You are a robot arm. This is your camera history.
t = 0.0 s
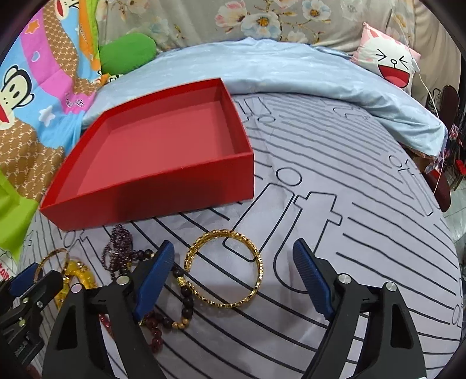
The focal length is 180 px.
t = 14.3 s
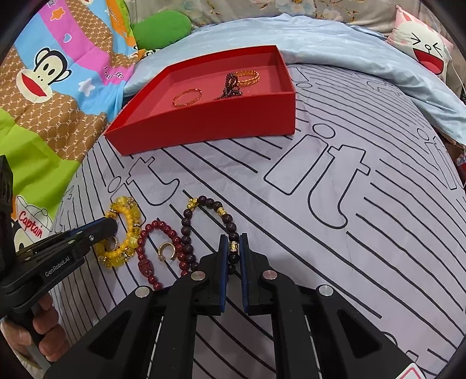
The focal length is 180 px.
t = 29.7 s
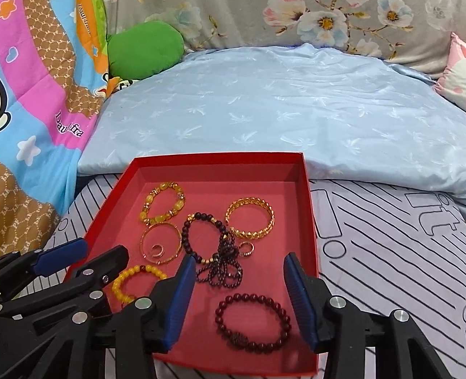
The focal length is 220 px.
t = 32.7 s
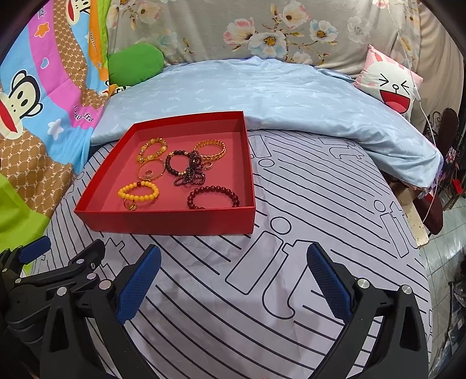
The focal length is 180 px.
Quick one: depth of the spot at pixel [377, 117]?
41.0 centimetres.
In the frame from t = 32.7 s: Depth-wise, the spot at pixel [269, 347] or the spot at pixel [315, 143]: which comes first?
The spot at pixel [269, 347].
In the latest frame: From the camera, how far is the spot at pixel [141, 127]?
33.2 centimetres.
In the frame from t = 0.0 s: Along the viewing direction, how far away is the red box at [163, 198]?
13.5 centimetres.
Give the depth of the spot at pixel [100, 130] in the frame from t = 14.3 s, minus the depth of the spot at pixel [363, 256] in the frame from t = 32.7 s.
15.6 centimetres.
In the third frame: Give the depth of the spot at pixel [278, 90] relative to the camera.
46.2 centimetres.
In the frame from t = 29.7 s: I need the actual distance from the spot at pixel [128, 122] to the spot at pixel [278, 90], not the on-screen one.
33.4 centimetres.
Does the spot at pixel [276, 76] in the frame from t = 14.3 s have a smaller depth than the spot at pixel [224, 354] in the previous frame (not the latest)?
Nope.
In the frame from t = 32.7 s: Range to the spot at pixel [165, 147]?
32.3 centimetres.
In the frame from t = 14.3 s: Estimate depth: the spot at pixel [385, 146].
14.0 centimetres.
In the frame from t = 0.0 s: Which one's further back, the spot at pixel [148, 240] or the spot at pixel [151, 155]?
The spot at pixel [151, 155].
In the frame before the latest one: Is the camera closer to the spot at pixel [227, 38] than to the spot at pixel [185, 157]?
Nope.
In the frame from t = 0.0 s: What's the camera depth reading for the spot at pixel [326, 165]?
17.7 centimetres.
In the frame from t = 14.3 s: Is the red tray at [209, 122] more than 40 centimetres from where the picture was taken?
Nope.
